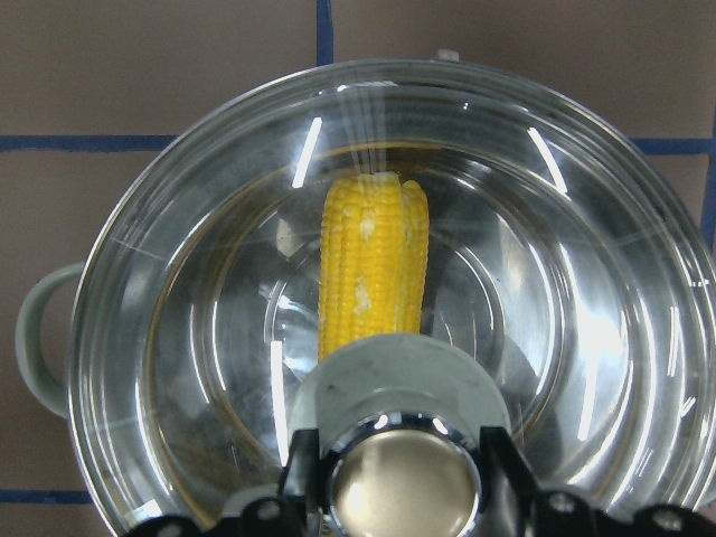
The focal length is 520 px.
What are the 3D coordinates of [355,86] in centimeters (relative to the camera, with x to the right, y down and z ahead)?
(-0.2, -6.7, 19.1)

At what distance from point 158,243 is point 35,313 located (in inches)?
2.39

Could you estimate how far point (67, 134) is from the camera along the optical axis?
1.032ft

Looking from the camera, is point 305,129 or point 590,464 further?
point 590,464

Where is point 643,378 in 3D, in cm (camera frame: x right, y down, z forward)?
(11.9, 4.5, 21.7)

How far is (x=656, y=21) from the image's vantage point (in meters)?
0.30

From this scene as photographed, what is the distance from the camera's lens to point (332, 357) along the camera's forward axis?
165 millimetres

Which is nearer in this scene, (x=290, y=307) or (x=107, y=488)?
(x=107, y=488)

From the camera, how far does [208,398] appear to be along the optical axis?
27.5cm

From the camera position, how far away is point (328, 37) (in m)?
0.30

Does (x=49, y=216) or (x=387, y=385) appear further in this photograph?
(x=49, y=216)

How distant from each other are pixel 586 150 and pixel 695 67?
177 mm

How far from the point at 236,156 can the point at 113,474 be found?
134 mm

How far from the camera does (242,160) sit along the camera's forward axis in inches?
7.80

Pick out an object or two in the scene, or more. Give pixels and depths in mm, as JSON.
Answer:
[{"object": "corn", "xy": [371, 263], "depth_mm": 232}, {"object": "lid", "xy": [604, 281], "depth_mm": 224}]

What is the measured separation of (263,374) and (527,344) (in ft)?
0.50

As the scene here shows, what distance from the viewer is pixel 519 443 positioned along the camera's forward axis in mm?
285

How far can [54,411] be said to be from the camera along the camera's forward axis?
0.22 meters
